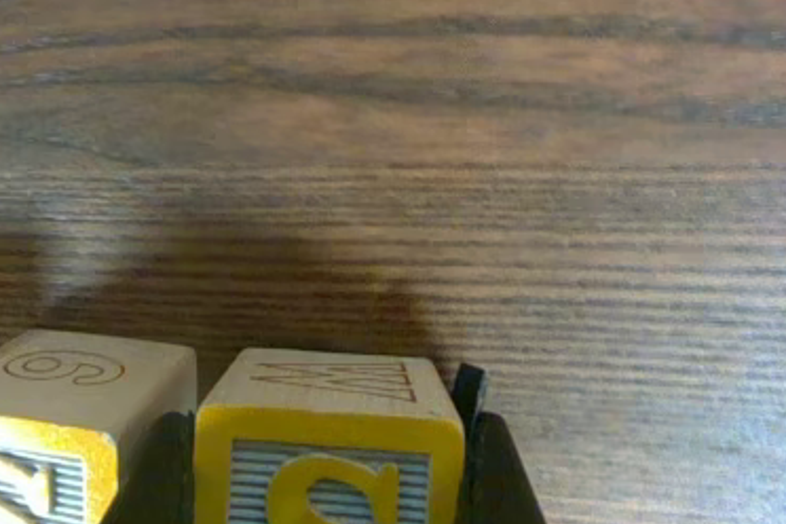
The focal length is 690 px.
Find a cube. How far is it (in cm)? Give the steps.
Pixel: (328, 429)
Edge pixels: (195, 466), (461, 470)
Span in the image = √((461 - 195)² + (470 - 466)²) = 266 px
Real span ≈ 3.0 cm
Distance from the camera = focal length × real span / span in the image = 690 × 3.0 / 266 = 7.8 cm
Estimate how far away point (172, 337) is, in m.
0.114
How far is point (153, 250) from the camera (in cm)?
11.2
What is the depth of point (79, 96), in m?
0.111
